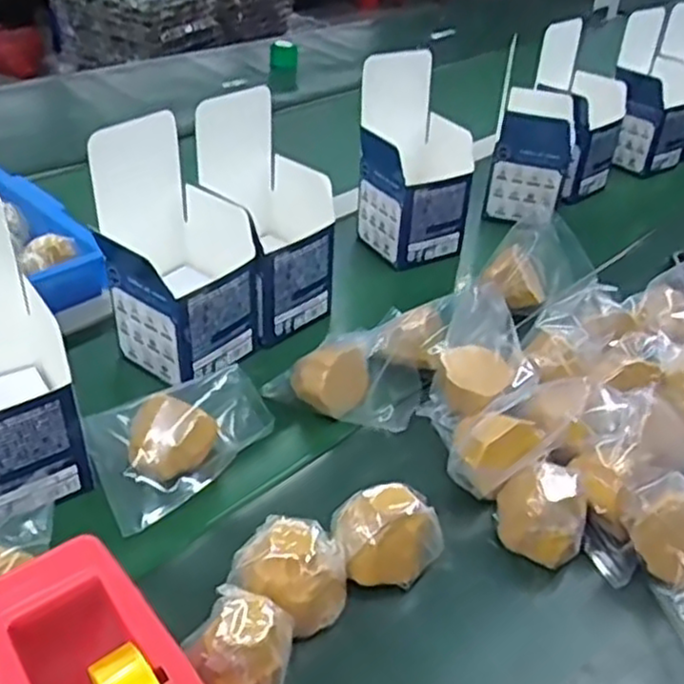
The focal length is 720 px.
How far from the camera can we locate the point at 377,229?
0.709m

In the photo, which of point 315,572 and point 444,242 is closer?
point 315,572

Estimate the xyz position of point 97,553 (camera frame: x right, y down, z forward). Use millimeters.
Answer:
(-108, 94, 320)

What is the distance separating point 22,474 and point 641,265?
620mm

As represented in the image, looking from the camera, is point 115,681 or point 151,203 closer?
point 115,681

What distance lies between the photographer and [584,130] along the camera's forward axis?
76.7cm

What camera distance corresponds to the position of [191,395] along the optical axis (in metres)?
0.502

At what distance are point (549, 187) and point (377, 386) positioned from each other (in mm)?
327

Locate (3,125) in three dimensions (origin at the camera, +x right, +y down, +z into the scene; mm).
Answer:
(-409, -262, 870)

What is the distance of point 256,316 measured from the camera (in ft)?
1.892

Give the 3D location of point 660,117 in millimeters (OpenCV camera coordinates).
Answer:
(374, -263, 844)

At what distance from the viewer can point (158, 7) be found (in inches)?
75.60

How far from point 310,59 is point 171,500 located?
906 millimetres

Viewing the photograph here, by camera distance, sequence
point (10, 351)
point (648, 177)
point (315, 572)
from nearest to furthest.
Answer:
point (315, 572)
point (10, 351)
point (648, 177)

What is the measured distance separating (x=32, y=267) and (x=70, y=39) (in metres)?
1.818

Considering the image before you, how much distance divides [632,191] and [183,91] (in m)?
0.613

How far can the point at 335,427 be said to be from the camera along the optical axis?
21.50 inches

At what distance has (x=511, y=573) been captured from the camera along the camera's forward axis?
0.437 m

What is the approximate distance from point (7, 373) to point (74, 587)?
0.217 meters

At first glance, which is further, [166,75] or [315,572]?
[166,75]

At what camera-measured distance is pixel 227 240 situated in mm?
552

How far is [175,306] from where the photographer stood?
50.2 cm

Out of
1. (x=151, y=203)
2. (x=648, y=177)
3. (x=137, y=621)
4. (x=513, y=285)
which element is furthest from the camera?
(x=648, y=177)
